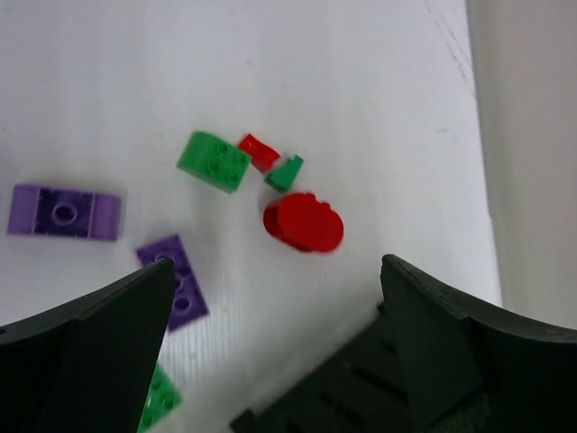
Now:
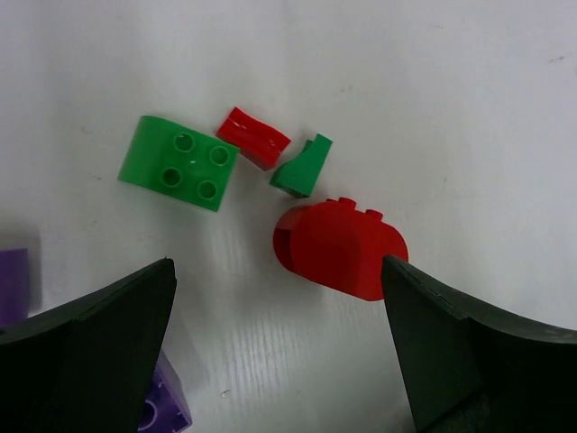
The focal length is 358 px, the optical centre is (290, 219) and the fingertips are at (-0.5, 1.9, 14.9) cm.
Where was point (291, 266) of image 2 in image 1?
[274, 231]
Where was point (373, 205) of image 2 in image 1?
[325, 203]
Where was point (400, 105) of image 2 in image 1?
[345, 145]
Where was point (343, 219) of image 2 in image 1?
[308, 205]
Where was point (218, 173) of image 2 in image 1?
[239, 168]
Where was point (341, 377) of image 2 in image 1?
[297, 309]
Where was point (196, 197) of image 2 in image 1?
[226, 180]
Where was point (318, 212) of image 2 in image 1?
[294, 197]
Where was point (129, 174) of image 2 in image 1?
[187, 162]
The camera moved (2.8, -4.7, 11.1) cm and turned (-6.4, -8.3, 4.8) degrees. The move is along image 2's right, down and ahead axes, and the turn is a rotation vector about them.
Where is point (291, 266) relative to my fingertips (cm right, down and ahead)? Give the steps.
Match in image 1: (274, 231)
Lens distortion: small
Corrected for the turn = (274, 231) rotated by (6.4, 8.3, -4.8) degrees = (325, 190)
Parallax in y = 190 − 266 = -76 px
Pixels from centre = 190 − 219 = -29 px
Depth = (focal length × move down − pixels from centre × move ahead) ÷ parallax = (358 × (-4.7) − (-29) × 11.1) ÷ (-76) = (-1682.6 − (-321.9)) ÷ (-76) = -1360.7 ÷ (-76) = 17.9 cm
Right of the camera = (x − centre x) × depth ÷ focal length = (291 − 290) × 17.9 ÷ 358 = 0.0 cm
Down from the camera = (y − centre y) × depth ÷ focal length = (266 − 219) × 17.9 ÷ 358 = 2.4 cm
Offset = (right, down, depth) − fingertips = (0.0, 2.4, 17.9) − (-0.5, 1.9, 14.9) = (0.5, 0.5, 3.0) cm
Between the fingers? no
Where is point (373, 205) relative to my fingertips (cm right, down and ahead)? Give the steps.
Match in image 1: (325, 203)
Lens distortion: small
Corrected for the turn = (325, 203) rotated by (6.4, 8.3, -4.8) degrees = (376, 156)
Parallax in y = 156 − 205 = -49 px
Pixels from centre = 156 − 219 = -63 px
Depth = (focal length × move down − pixels from centre × move ahead) ÷ parallax = (358 × (-4.7) − (-63) × 11.1) ÷ (-49) = (-1682.6 − (-699.3)) ÷ (-49) = -983.3 ÷ (-49) = 20.1 cm
Right of the camera = (x − centre x) × depth ÷ focal length = (373 − 290) × 20.1 ÷ 358 = 4.7 cm
Down from the camera = (y − centre y) × depth ÷ focal length = (205 − 219) × 20.1 ÷ 358 = -0.8 cm
Offset = (right, down, depth) − fingertips = (4.7, -0.8, 20.1) − (-0.5, 1.9, 14.9) = (5.2, -2.7, 5.2) cm
Between the fingers? no
